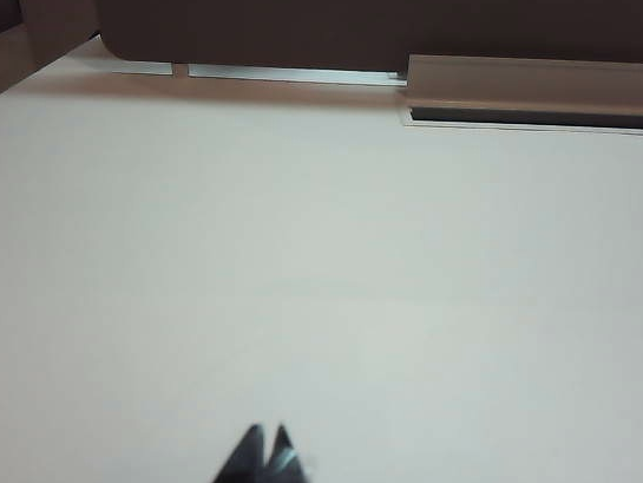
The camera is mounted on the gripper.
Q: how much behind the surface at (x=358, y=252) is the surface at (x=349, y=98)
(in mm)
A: 311 mm.
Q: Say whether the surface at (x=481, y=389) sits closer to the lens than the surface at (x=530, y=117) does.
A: Yes.
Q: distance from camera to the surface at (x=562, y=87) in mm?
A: 709 mm.
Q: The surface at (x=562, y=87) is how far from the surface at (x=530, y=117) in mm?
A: 76 mm.
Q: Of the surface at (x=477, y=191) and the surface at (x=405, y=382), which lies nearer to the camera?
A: The surface at (x=405, y=382).
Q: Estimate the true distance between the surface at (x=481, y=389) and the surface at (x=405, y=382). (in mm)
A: 42 mm.
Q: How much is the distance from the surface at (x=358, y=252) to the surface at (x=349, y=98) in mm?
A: 370 mm.
